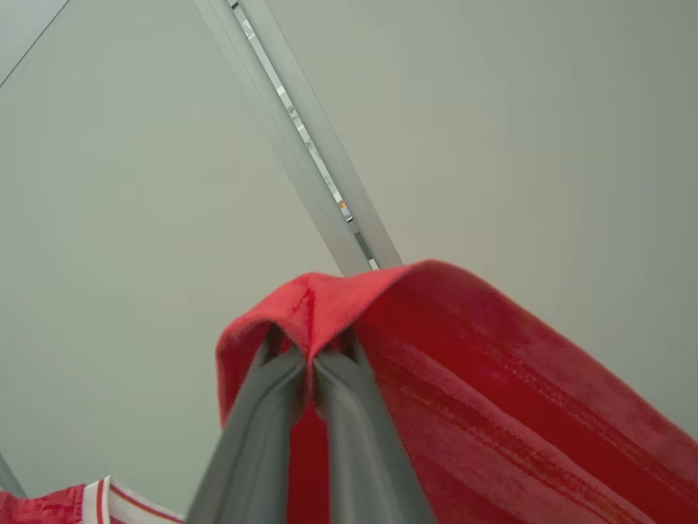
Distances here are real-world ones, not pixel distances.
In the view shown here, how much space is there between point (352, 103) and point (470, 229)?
200 millimetres

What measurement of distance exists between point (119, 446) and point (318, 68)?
689mm

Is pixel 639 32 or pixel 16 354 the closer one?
pixel 639 32

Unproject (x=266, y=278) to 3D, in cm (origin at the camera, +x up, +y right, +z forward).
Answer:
(-2.2, -11.2, 54.7)

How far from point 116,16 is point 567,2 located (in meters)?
0.533

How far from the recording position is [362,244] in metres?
0.520

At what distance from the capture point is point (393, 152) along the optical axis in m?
0.489

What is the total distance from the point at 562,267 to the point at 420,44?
0.289 metres

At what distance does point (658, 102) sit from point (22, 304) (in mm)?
917

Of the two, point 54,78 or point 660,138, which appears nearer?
point 660,138

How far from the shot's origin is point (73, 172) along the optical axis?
0.566 m

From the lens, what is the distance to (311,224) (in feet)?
1.710

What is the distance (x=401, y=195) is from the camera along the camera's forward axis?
1.634 feet

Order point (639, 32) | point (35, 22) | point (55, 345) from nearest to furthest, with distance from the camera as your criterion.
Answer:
point (639, 32)
point (35, 22)
point (55, 345)

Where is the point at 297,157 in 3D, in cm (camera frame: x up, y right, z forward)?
(13.0, -6.4, 50.7)

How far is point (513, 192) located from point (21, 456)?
989mm

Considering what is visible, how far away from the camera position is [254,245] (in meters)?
0.541

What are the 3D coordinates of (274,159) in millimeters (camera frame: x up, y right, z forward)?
(130, -94, 511)

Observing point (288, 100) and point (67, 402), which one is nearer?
point (288, 100)

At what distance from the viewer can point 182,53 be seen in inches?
19.88

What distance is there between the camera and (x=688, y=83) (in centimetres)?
41.8

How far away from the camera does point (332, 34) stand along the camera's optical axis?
0.474 meters

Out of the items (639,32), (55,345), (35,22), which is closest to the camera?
(639,32)
